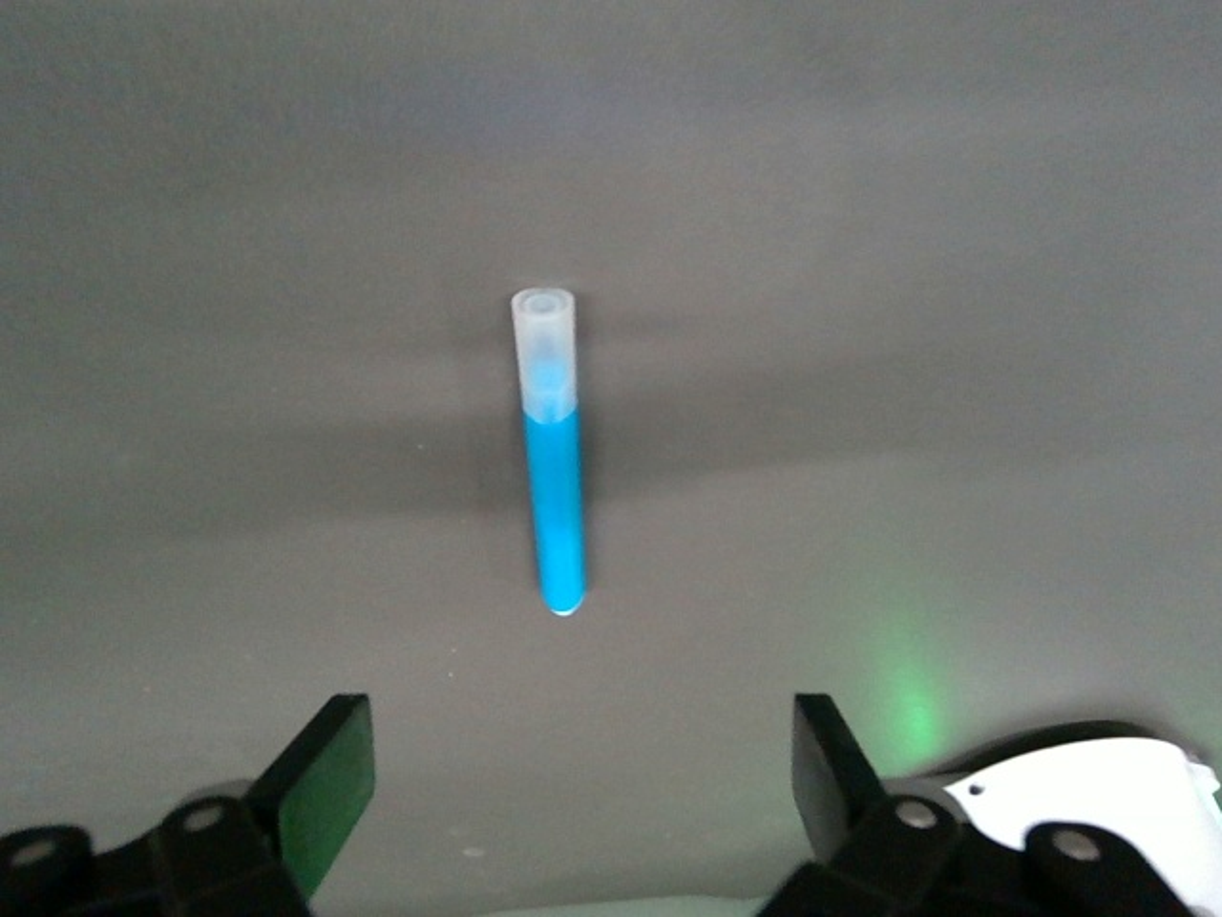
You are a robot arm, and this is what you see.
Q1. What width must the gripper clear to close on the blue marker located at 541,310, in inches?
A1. 0.6 inches.

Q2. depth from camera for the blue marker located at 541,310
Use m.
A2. 0.196 meters.

